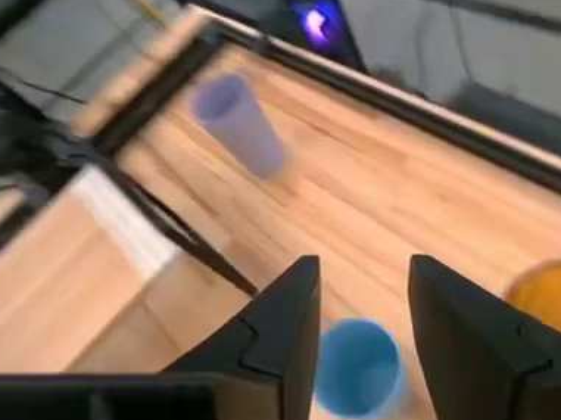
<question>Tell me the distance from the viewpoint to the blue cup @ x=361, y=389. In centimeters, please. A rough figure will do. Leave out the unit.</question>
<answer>46</answer>
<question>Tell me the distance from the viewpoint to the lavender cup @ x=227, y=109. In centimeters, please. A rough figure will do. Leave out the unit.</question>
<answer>59</answer>
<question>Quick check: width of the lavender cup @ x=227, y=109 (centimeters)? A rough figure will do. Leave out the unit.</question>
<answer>6</answer>
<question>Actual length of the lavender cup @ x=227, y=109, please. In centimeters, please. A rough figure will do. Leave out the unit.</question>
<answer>14</answer>
